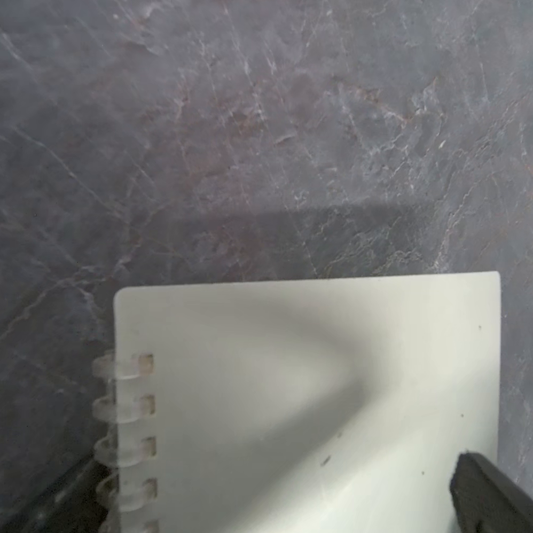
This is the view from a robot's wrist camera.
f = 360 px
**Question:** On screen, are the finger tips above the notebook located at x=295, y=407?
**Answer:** no

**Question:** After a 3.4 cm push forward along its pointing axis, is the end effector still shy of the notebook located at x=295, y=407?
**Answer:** no

